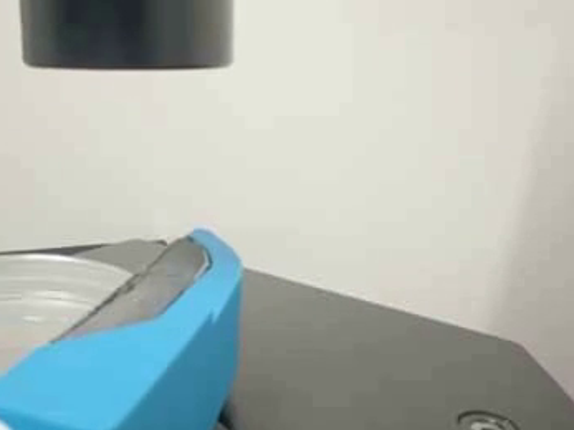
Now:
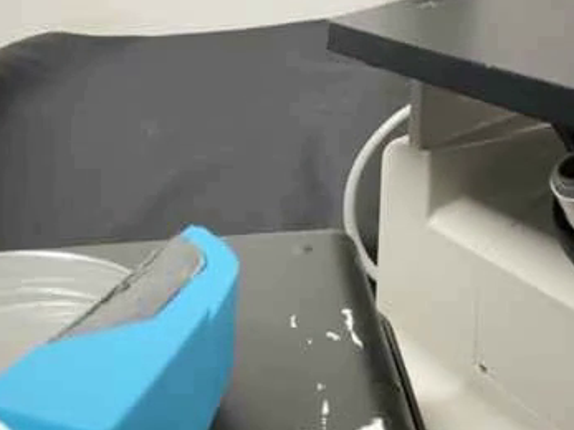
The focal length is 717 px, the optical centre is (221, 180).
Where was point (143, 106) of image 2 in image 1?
out of view
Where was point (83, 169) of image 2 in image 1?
out of view
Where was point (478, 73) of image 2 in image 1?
out of view
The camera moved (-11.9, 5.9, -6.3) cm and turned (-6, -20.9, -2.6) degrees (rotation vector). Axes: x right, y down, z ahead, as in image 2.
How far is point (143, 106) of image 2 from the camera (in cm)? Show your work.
Same point in image 1: out of view, so can't triangulate
Estimated depth ≈ 79.0 cm
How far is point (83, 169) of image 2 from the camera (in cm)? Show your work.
Same point in image 1: out of view, so can't triangulate
Estimated depth ≈ 65.1 cm
